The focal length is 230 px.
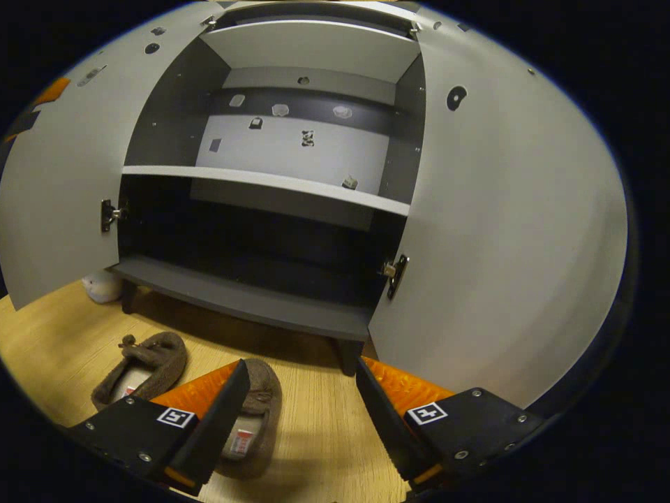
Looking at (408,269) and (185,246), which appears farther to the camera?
(185,246)

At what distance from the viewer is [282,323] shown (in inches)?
11.01

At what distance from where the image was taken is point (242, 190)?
1.674 feet

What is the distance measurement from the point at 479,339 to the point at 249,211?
21.52 inches

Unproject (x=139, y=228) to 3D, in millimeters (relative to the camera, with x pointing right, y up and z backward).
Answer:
(-392, 58, -325)

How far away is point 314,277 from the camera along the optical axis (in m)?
0.45

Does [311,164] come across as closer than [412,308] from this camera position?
No

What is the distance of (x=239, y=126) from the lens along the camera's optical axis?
0.47 metres

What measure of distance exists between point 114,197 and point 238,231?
336 mm

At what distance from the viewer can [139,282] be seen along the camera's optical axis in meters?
0.25

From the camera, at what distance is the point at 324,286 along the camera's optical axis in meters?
0.42

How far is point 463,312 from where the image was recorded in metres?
0.15

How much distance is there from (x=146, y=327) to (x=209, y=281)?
0.18 meters

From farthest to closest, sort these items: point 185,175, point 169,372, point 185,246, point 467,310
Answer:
point 185,246, point 185,175, point 169,372, point 467,310

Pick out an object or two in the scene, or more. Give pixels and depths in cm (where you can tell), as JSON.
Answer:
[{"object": "wooden floor", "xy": [313, 432]}, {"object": "shoe cabinet", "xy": [242, 300], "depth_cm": 30.0}]

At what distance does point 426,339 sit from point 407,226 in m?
0.16

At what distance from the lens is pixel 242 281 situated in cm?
35.3

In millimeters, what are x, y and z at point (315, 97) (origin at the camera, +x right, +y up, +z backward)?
(-30, 465, -462)
